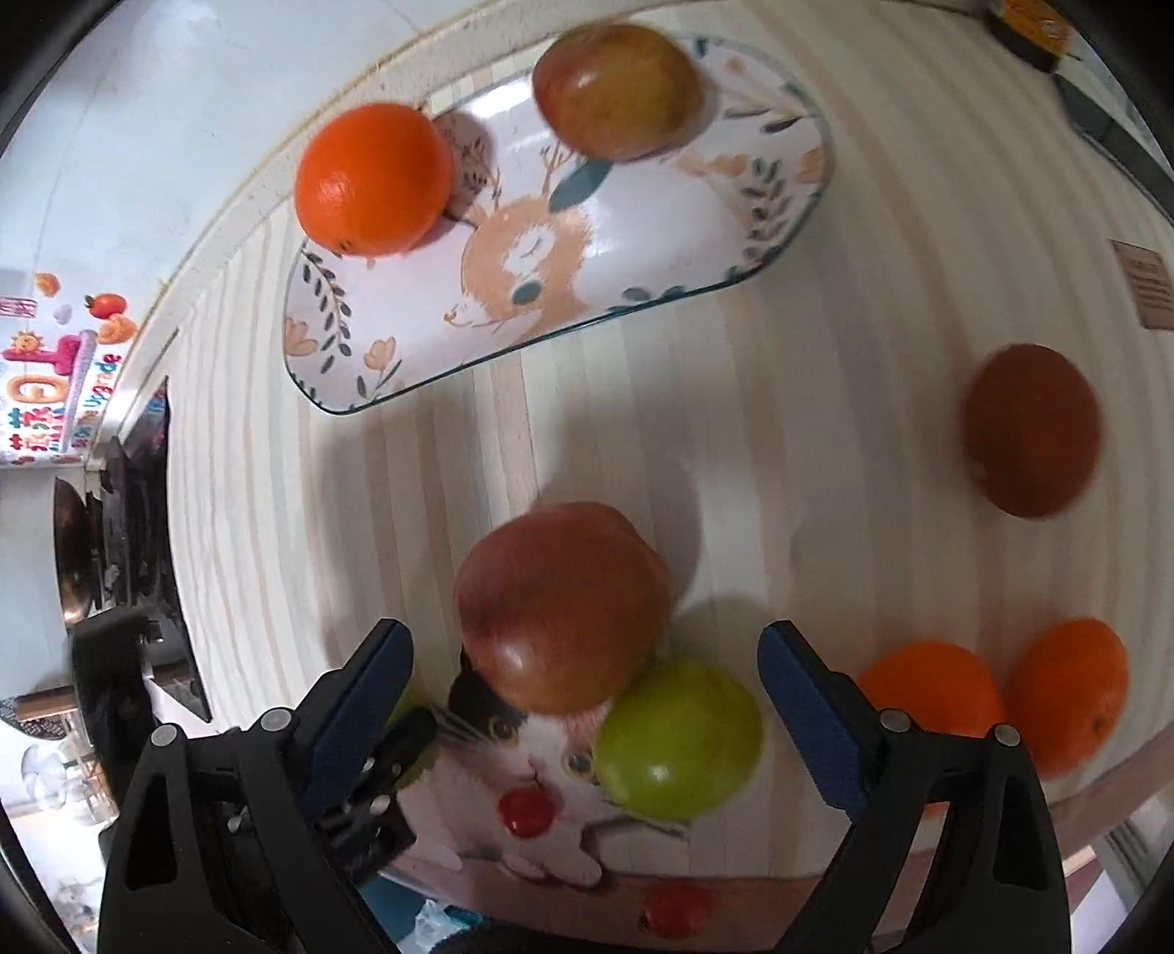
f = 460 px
To push the large orange at (x=373, y=183) off the nearer of the photo's left and right edges, which side of it do I poke, right or left?
right
Is the brown round fruit at (x=564, y=601)'s center x pixel coordinate less than the large orange at (x=373, y=183)'s?
no
